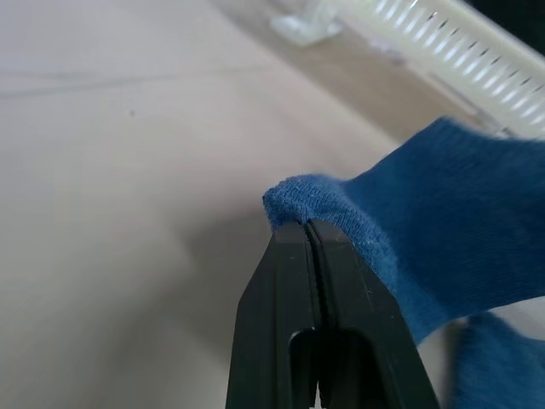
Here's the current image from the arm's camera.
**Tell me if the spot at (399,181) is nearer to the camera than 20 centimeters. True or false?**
true

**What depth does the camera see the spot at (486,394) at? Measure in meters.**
0.141 meters

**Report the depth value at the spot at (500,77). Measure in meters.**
0.254 meters

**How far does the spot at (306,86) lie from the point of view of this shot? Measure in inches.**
10.6 inches

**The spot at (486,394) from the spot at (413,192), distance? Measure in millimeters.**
94 millimeters

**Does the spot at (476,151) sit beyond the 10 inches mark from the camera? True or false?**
false

